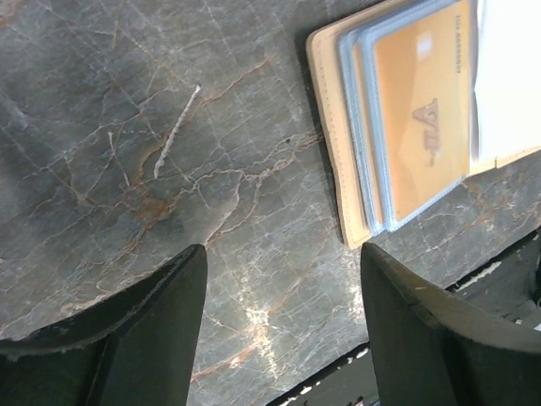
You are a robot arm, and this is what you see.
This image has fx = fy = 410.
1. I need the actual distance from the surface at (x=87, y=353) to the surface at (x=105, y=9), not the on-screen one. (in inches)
3.8 inches
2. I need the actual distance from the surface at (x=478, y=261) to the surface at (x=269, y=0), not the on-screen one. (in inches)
8.9 inches
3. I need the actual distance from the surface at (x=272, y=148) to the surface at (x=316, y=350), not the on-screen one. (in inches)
4.8 inches
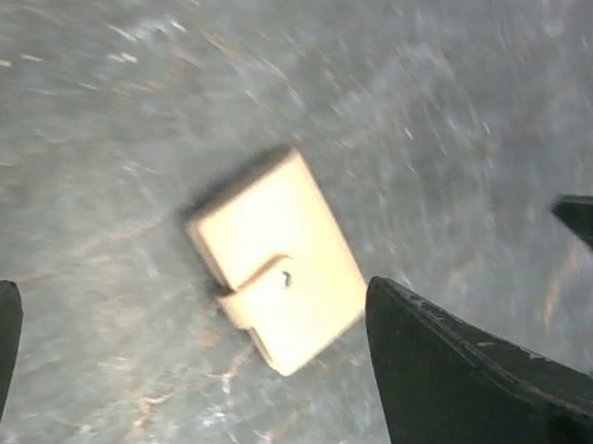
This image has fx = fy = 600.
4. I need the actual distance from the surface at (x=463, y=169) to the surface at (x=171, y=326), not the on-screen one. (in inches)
9.0 inches
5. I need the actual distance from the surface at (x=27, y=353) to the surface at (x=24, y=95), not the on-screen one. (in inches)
4.8 inches
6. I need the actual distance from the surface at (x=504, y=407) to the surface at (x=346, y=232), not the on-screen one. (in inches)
11.2 inches
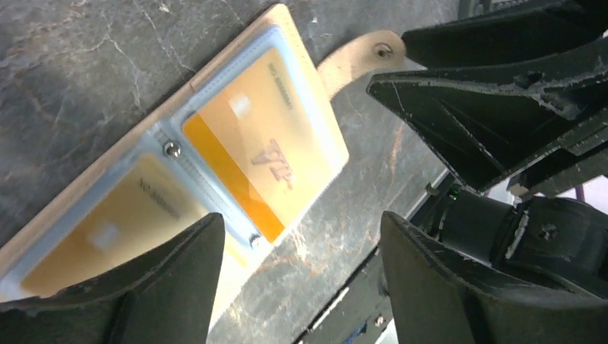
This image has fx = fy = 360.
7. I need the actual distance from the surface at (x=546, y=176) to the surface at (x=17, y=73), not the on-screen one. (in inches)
7.9 inches
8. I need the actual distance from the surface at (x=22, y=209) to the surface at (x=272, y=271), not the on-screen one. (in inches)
5.2 inches
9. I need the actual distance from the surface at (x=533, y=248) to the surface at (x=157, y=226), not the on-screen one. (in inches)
11.5 inches
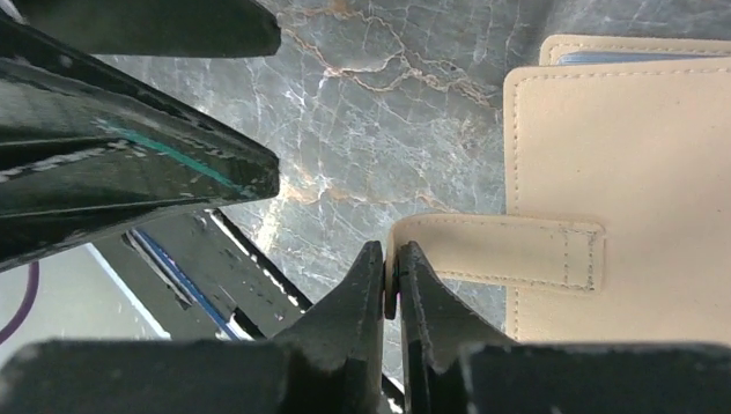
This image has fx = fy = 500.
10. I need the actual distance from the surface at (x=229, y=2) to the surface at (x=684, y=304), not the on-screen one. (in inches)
6.3 inches
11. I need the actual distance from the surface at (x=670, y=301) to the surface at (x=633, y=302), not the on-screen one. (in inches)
0.4 inches
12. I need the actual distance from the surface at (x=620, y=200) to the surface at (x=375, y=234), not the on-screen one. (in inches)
4.5 inches
